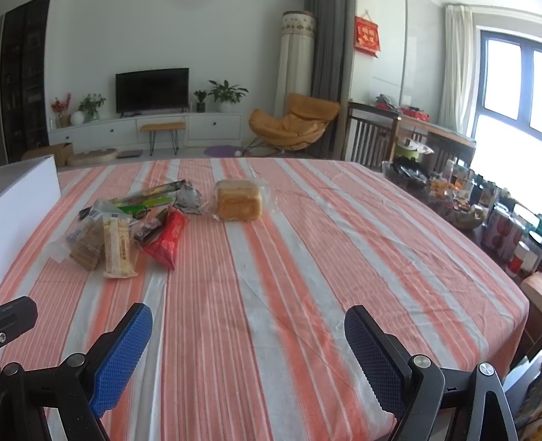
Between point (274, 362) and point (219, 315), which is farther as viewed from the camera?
point (219, 315)

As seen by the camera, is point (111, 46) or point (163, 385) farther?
point (111, 46)

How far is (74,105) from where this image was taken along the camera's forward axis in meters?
2.172

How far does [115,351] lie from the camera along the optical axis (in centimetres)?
6.7

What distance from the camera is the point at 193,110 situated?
271.0cm

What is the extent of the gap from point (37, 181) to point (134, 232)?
245mm

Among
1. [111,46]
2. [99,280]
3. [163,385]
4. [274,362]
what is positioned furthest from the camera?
[111,46]

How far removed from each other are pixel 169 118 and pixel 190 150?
450 mm

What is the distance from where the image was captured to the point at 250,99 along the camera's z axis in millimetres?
2844

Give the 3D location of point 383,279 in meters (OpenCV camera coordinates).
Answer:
(0.154, 0.078, 0.322)

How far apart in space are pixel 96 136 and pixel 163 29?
145.4 centimetres

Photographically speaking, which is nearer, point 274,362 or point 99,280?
point 274,362

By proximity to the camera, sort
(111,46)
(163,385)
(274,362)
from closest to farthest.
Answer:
1. (163,385)
2. (274,362)
3. (111,46)

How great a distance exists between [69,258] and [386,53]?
3.140m

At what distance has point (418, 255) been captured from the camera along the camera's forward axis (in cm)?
38.5

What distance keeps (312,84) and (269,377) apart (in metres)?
3.003

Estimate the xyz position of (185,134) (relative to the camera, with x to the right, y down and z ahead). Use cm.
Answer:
(-93.6, -97.2, 265.6)

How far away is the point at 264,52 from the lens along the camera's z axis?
2.617 m

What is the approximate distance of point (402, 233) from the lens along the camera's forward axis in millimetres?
447

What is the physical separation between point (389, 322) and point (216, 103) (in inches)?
116.92

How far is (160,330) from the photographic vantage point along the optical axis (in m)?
0.215

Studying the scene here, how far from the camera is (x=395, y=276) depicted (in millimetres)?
331

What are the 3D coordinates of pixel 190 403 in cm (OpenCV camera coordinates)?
(-6.0, 14.3, 15.8)
